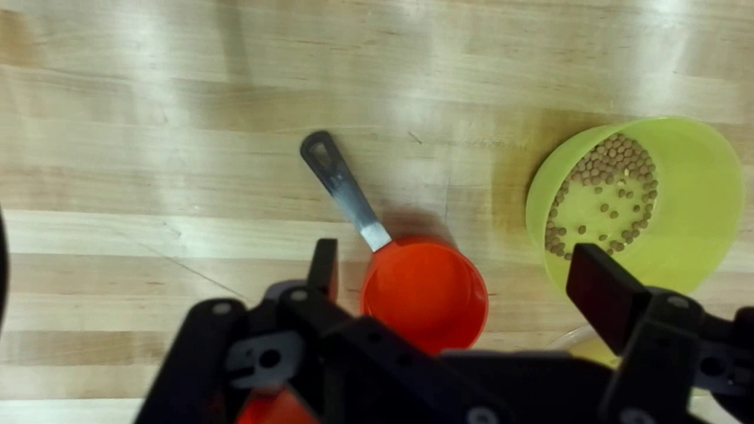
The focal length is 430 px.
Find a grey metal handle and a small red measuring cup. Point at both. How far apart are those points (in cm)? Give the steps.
Grey metal handle: pixel (320, 153), depth ≈ 25.1 cm
Small red measuring cup: pixel (425, 290), depth ≈ 28.1 cm
Difference in the image plane ≈ 10.7 cm
Depth difference = 28.1 − 25.1 = 3.0 cm
Total distance = √(difference in the image plane² + depth difference²) = √(10.7² + 3.0²) = 11.1 cm
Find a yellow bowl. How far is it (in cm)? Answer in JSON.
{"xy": [671, 258], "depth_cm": 27.2}
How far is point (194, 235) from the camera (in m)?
0.261
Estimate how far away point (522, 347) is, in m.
0.315
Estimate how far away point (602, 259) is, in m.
0.141
